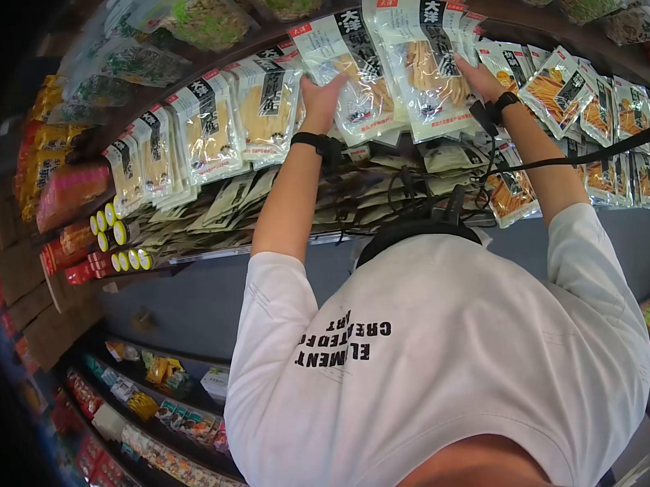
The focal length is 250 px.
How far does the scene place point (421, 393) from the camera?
14.8 cm

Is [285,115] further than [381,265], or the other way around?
[285,115]

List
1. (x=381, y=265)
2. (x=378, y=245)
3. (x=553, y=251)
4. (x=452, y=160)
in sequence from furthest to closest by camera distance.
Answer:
(x=452, y=160) > (x=378, y=245) > (x=381, y=265) > (x=553, y=251)

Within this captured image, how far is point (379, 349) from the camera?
0.635 feet

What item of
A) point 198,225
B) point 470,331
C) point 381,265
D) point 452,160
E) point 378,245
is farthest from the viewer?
point 198,225

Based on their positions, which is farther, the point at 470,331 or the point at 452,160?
the point at 452,160

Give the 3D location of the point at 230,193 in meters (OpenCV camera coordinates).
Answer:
(-0.279, -0.145, 0.684)

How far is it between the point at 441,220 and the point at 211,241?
625 mm

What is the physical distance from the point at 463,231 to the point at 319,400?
1.158 ft

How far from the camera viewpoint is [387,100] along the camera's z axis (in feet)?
1.360

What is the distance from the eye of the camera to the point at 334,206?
24.07 inches

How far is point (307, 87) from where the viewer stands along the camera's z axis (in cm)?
39.9

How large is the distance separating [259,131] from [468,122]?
0.461 m

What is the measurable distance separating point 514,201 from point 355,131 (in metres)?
0.478

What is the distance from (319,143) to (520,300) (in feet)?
1.194

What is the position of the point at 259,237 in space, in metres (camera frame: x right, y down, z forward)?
(-0.089, -0.009, 0.334)

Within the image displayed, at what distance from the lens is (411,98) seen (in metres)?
0.363

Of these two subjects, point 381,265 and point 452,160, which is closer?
point 381,265

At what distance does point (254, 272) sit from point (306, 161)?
180 millimetres

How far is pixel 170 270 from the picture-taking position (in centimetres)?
97.5

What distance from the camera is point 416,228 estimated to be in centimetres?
39.3

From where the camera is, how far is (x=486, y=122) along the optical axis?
1.065 ft

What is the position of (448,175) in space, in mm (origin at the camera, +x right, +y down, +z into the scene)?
(263, -151, 481)
